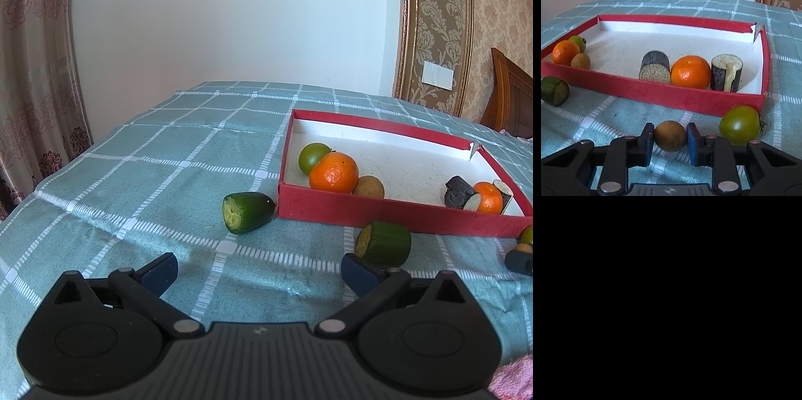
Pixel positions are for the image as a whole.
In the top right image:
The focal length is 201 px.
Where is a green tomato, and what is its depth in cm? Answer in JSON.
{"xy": [739, 124], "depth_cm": 14.5}
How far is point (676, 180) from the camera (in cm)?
13.8
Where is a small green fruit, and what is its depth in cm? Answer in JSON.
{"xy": [577, 42], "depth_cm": 28.9}
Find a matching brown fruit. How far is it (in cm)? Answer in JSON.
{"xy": [580, 61], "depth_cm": 24.8}
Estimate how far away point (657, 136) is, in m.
0.12
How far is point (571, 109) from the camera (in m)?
0.21
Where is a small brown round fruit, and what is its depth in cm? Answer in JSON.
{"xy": [670, 135], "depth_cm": 12.3}
